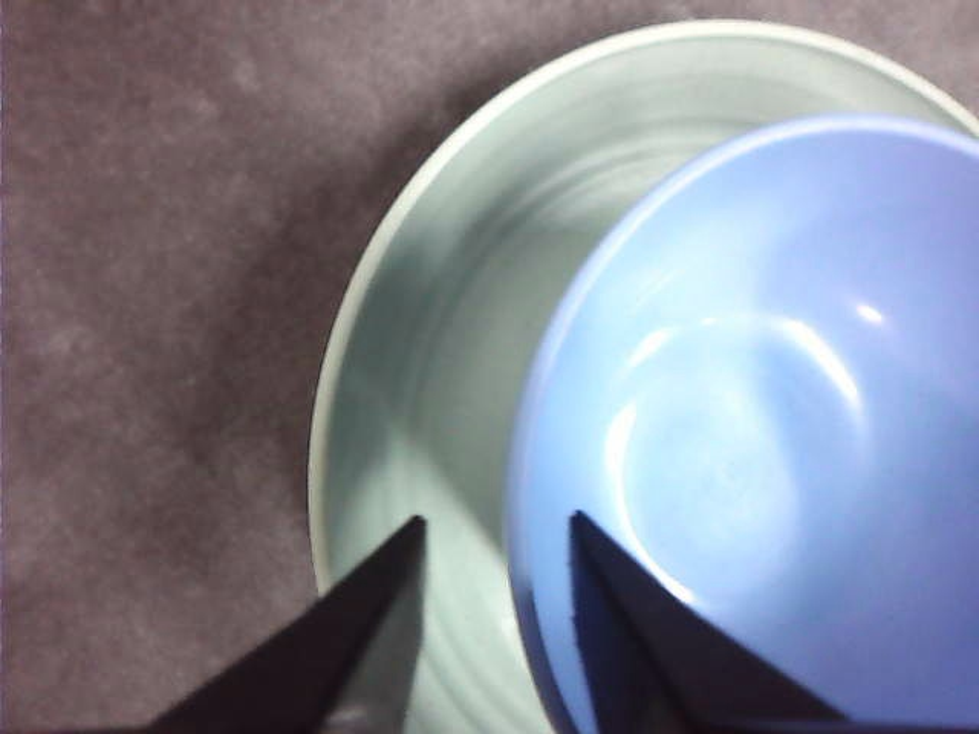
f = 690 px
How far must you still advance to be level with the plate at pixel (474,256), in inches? 2.0 inches or so.
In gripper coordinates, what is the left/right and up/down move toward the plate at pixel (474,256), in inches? It's 0.3 inches to the left and 1.6 inches up in the gripper's frame.
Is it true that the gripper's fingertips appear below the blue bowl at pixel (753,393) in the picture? Yes.
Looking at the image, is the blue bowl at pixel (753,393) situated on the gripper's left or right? I'd say right.
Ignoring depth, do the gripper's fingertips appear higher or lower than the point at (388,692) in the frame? In the frame, the gripper's fingertips appear higher than the point at (388,692).
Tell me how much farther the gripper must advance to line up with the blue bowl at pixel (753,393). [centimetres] 5.0 centimetres from the fingertips.
